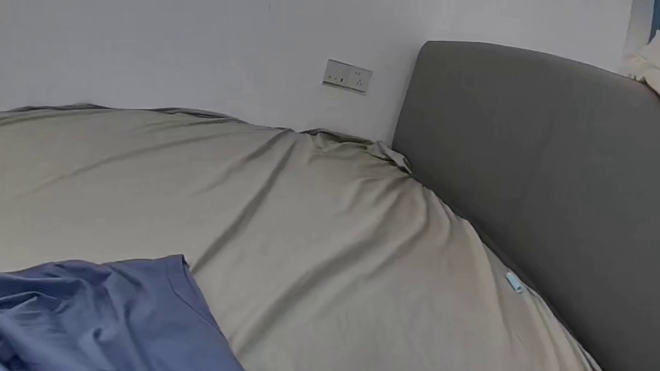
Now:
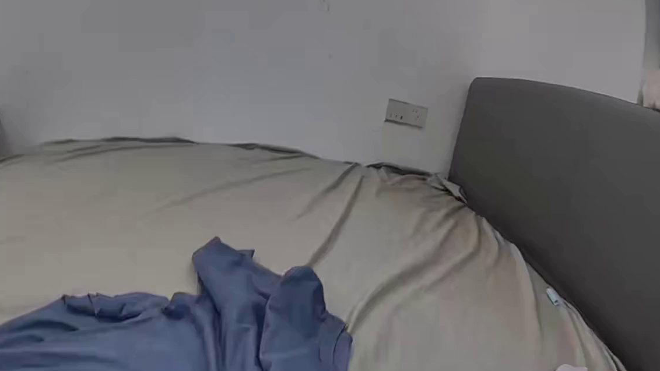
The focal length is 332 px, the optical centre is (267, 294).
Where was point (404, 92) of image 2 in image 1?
[345, 54]
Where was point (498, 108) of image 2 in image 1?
[452, 72]
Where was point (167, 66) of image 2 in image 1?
[83, 26]
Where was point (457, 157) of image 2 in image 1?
[402, 123]
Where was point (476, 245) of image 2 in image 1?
[424, 222]
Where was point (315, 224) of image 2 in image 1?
[228, 197]
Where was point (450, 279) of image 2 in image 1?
[396, 263]
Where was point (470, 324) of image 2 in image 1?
[422, 324]
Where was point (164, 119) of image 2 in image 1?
[78, 84]
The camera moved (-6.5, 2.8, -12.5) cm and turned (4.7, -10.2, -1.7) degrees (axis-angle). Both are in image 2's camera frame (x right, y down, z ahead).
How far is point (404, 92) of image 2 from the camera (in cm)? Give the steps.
Same point in image 1: (345, 54)
Lens distortion: too large to triangulate
Depth by eye: about 111.6 cm
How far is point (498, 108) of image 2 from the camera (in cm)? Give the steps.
Same point in image 1: (452, 72)
Lens distortion: too large to triangulate
Depth by eye: about 84.5 cm
